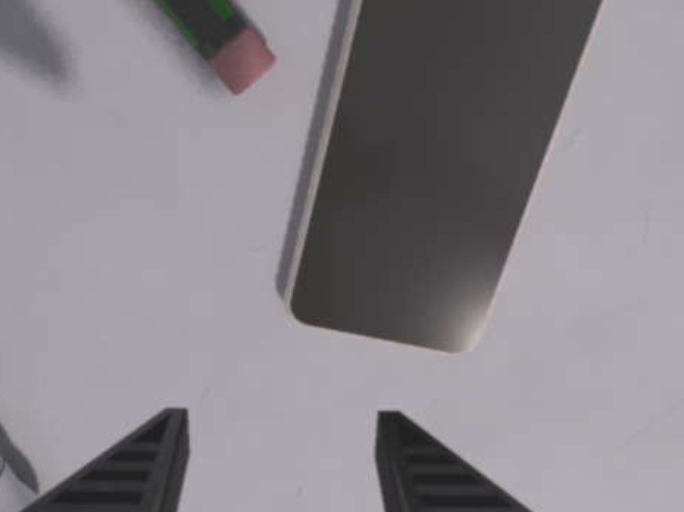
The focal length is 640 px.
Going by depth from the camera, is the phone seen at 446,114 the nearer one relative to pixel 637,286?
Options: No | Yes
Yes
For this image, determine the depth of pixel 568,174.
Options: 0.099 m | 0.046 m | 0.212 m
0.212 m
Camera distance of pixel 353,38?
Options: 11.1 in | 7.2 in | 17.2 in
7.2 in
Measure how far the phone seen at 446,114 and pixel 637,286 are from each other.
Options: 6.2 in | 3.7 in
3.7 in
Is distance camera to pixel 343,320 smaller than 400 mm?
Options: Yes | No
Yes
